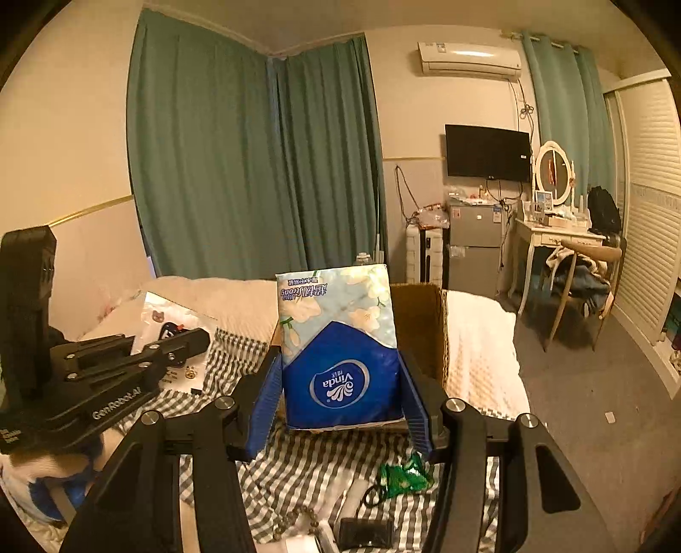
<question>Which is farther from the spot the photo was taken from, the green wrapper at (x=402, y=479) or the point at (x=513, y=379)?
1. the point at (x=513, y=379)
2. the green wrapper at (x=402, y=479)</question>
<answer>1. the point at (x=513, y=379)</answer>
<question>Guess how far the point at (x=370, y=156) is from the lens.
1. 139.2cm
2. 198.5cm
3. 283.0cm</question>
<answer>2. 198.5cm</answer>
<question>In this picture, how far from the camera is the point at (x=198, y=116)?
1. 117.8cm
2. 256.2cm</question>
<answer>1. 117.8cm</answer>
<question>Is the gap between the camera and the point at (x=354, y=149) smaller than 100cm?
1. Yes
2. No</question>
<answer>2. No</answer>
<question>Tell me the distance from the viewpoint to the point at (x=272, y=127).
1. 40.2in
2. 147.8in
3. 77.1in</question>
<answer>3. 77.1in</answer>
